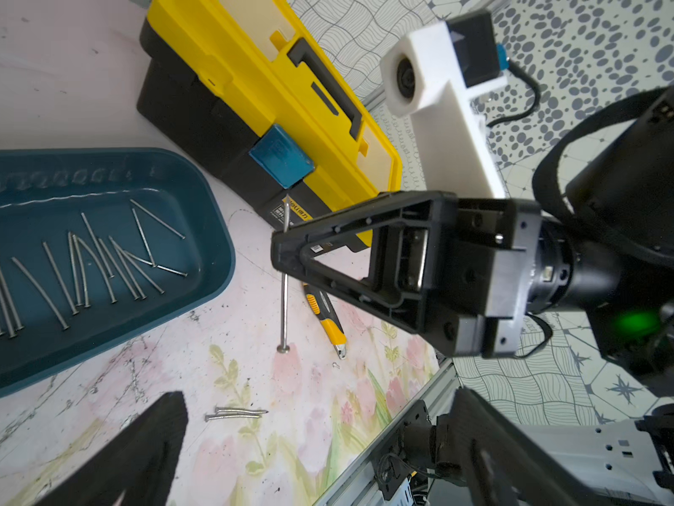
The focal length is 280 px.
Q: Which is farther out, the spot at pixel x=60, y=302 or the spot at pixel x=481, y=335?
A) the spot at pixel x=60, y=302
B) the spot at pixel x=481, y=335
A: A
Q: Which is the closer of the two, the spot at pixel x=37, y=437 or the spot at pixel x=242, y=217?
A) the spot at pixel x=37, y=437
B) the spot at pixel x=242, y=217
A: A
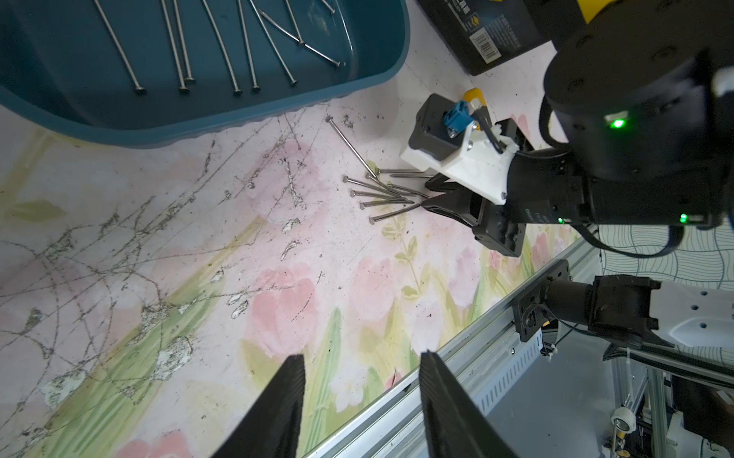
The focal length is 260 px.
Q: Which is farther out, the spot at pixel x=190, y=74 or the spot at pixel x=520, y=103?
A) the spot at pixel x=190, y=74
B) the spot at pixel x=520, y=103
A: B
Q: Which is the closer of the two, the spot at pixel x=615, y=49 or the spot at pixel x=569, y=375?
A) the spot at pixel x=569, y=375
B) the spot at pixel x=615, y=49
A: B
